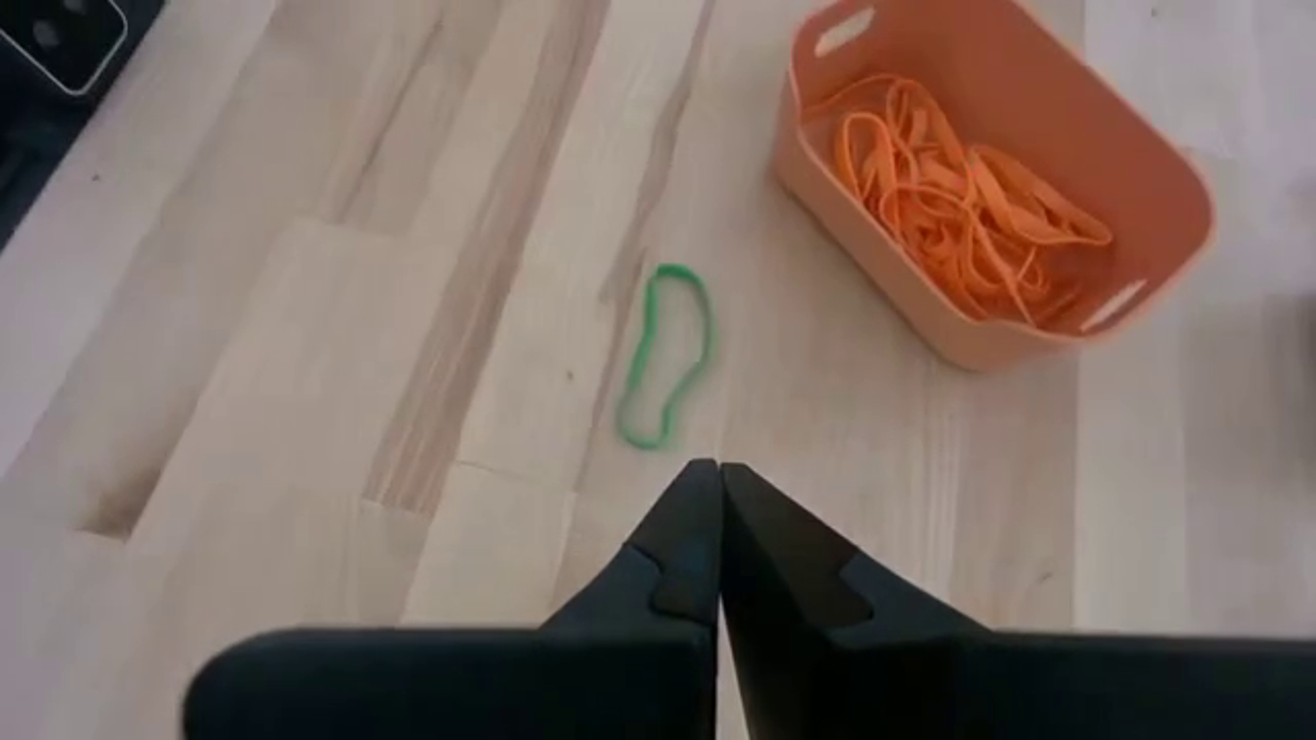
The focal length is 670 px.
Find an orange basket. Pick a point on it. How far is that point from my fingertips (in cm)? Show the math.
Where the fingertips would meet: at (727, 488), depth ≈ 10.9 cm
Orange basket: at (1025, 101), depth ≈ 26.4 cm
Forward = object depth - fingertip depth = 26.4 - 10.9 = 15.5 cm
Right of the fingertips ≈ 13.4 cm
Down from the fingertips ≈ -12.7 cm
Total distance = sqrt(forward^2 + right^2 + down^2) = sqrt(15.5^2 + 13.4^2 + (-12.7)^2) = 24.1 cm
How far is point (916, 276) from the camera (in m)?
0.238
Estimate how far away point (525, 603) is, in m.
0.225
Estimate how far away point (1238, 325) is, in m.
0.291
